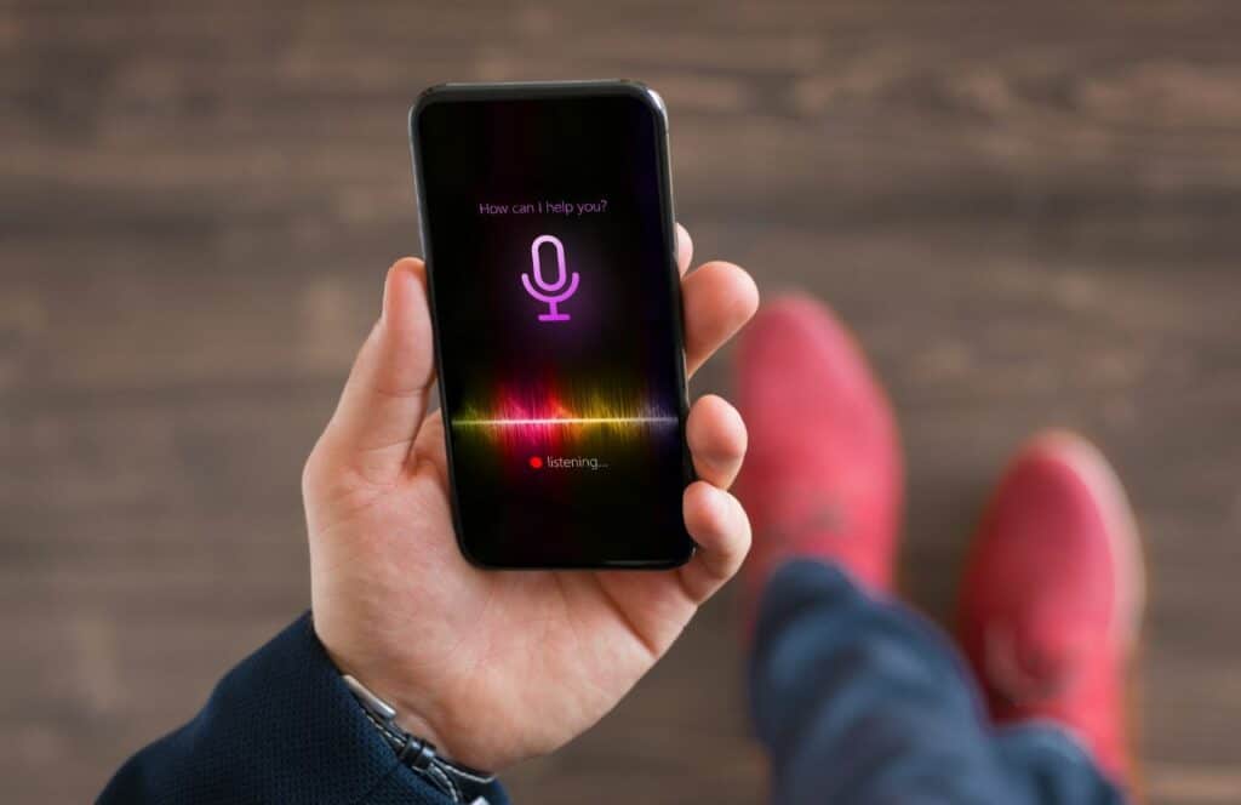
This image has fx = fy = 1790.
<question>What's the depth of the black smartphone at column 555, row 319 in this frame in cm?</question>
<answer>Roughly 52.7 centimetres.</answer>
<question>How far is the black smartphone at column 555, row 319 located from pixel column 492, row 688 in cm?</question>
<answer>Roughly 11.3 centimetres.</answer>
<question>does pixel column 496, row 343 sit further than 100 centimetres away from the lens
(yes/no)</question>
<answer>No.</answer>
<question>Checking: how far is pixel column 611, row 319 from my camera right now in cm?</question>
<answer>Roughly 52.5 centimetres.</answer>
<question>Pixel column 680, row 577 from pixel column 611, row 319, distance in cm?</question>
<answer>Roughly 8.3 centimetres.</answer>
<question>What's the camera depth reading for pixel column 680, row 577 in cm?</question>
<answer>Roughly 54.5 centimetres.</answer>
